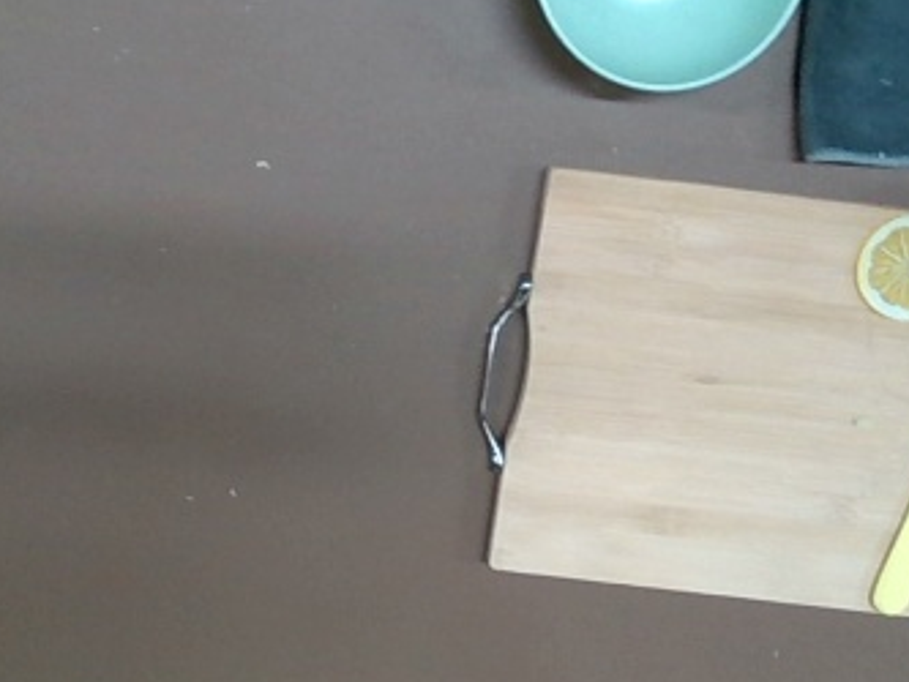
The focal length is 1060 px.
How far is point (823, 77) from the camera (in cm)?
56.0
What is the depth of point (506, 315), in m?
0.593
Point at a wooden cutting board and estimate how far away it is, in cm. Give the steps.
Location: (724, 421)
Edge pixels: (782, 600), (829, 202)
Span in pixels = √((829 - 782)² + (600 - 202)²) = 401 px
Physical span ≈ 23.6 cm
Depth = focal length · physical span / span in pixels = 1060 · 23.6 / 401 = 62.4 cm
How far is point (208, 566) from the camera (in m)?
0.639
